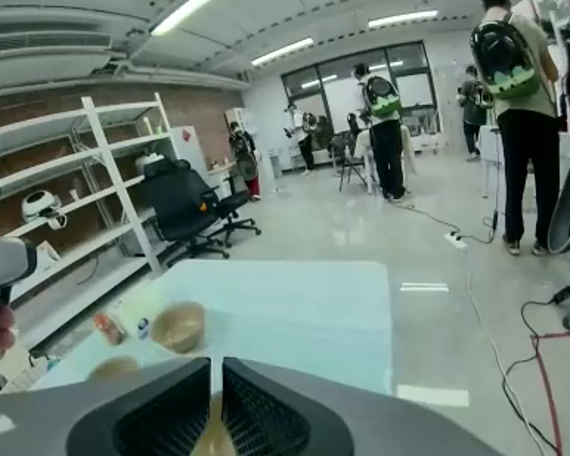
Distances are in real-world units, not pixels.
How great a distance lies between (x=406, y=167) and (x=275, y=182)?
9.301 feet

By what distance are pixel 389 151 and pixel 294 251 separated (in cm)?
162.4

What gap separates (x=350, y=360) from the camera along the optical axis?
11.94 inches

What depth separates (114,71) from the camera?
6.930 feet

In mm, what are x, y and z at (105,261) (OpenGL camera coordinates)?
(-2110, -381, -2058)

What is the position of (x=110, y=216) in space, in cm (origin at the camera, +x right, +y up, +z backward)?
(-206.6, 19.1, -213.1)

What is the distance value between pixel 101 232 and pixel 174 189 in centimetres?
110.9

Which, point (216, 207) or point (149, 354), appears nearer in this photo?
point (149, 354)

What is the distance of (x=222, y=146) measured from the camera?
459.4cm

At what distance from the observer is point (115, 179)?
5.808 ft

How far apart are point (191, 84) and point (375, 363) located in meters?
4.987

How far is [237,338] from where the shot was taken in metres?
0.370

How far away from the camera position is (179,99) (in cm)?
349.8

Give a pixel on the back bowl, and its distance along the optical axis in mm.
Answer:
(177, 325), 395 mm

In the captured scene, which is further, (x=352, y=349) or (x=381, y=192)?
(x=381, y=192)

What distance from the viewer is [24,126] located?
94.1 cm

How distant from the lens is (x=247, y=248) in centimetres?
227.3

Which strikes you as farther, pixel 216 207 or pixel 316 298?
pixel 216 207
